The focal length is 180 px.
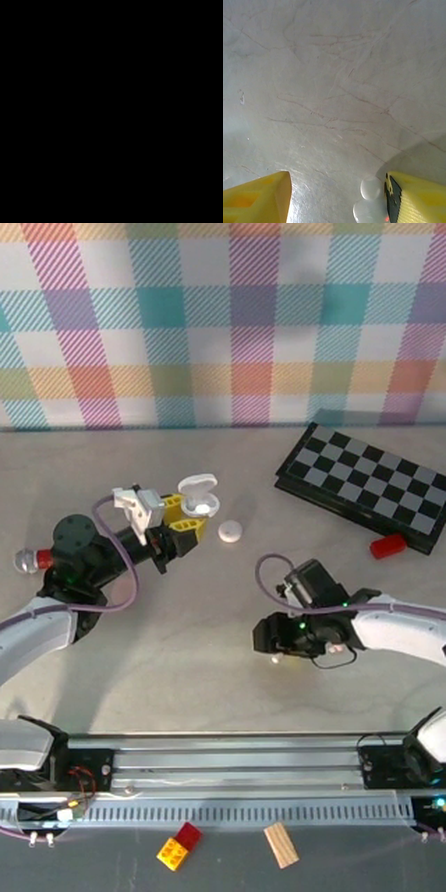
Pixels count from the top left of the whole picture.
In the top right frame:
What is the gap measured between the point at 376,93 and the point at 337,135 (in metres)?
0.034

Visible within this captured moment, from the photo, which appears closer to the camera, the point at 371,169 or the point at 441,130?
the point at 441,130

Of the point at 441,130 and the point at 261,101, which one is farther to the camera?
the point at 261,101

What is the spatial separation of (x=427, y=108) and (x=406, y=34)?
0.032m

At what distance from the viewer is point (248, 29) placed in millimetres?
125

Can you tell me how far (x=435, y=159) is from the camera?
0.080 meters

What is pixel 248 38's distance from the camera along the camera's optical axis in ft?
0.416

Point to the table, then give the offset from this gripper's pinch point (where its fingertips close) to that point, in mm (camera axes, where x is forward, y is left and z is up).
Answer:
(337, 93), offset (6, 0, 45)

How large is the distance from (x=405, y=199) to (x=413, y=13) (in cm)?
7.1

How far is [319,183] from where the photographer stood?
124 millimetres

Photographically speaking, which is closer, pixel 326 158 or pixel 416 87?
pixel 416 87

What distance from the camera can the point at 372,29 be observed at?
0.081 metres

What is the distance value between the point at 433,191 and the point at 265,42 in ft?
0.403

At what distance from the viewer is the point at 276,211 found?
7.3 centimetres

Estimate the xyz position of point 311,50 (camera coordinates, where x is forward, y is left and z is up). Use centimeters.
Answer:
(10.1, 1.3, 3.3)

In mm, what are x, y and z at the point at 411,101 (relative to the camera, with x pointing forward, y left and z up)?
(79, -34, 4)

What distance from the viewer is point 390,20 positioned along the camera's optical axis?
0.248 ft

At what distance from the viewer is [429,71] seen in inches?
2.86
